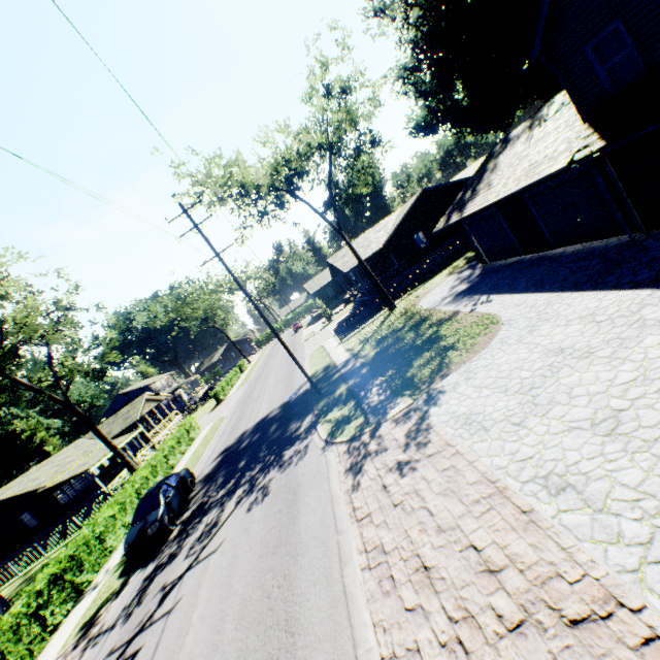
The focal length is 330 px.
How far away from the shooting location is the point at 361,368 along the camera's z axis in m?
17.5

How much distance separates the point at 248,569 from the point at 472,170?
224 feet

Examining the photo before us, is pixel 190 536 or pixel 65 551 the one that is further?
pixel 65 551

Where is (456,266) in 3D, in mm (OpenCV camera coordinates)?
(9810, -4925, 25625)

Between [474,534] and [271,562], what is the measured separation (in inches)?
209

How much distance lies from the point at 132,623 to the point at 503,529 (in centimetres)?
1119

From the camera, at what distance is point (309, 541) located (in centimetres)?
804

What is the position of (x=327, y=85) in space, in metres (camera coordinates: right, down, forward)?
(-0.17, -16.46, 22.17)

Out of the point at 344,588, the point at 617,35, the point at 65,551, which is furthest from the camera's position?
the point at 65,551

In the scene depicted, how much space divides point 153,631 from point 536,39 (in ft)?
66.8

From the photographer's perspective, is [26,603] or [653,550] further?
[26,603]

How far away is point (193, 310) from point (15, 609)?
57303mm

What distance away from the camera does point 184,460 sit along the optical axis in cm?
2506

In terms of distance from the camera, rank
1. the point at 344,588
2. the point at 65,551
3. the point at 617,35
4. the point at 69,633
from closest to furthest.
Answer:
the point at 344,588 → the point at 617,35 → the point at 69,633 → the point at 65,551

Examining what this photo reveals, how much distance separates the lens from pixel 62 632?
12.0 meters

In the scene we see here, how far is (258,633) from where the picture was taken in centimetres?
660

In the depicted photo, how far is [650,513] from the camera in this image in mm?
4359

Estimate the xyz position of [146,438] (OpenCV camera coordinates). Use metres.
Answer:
(-27.18, 16.15, 49.00)

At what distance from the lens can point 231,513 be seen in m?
12.2

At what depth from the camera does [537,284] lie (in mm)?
13086

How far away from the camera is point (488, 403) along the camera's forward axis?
27.8 feet

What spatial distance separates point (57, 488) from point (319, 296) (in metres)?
43.5
